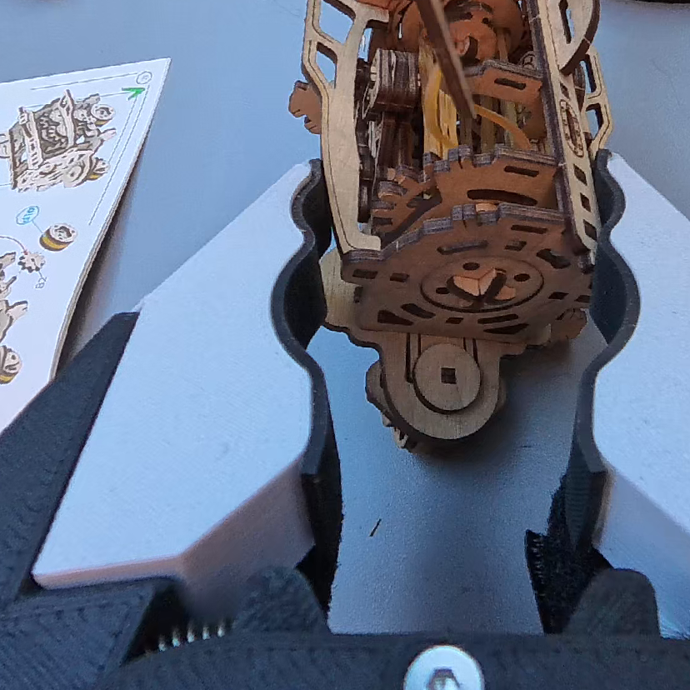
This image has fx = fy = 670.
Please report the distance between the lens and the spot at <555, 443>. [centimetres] Close to 16.1 cm.
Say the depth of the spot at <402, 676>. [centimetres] Close to 5.7 cm.
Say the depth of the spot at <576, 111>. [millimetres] 122 mm.
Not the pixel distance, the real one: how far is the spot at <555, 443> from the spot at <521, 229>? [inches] Looks like 2.8 in.
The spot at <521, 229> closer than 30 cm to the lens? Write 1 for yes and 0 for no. 1
